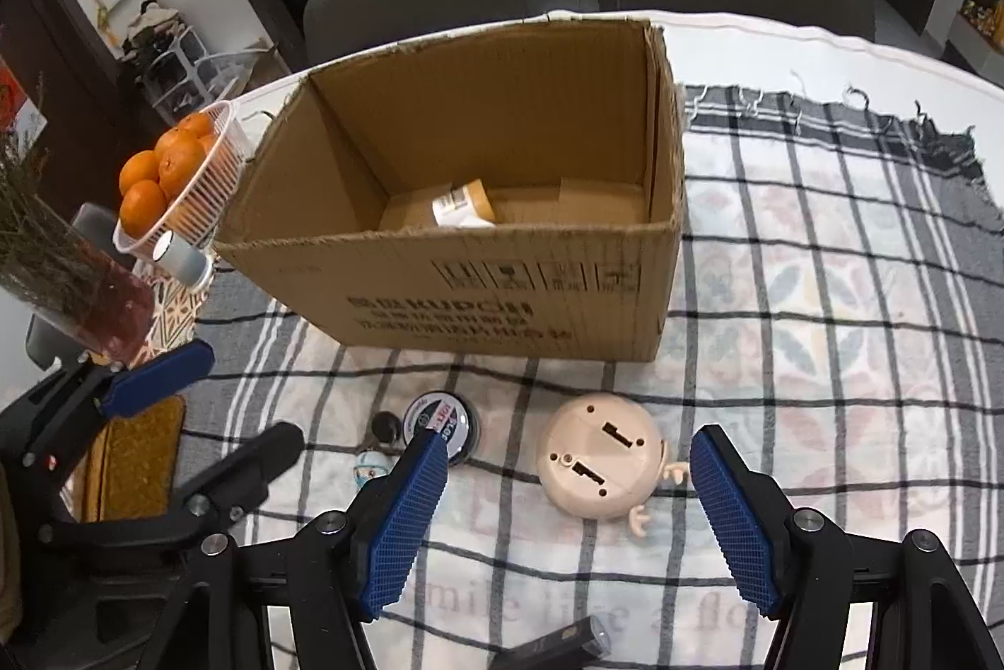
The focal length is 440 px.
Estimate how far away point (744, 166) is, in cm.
32.9
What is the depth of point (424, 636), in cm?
21.4
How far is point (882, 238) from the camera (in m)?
0.286
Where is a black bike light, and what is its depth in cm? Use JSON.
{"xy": [552, 661], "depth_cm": 18.1}
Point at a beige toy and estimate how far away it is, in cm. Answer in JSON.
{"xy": [602, 470], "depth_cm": 21.6}
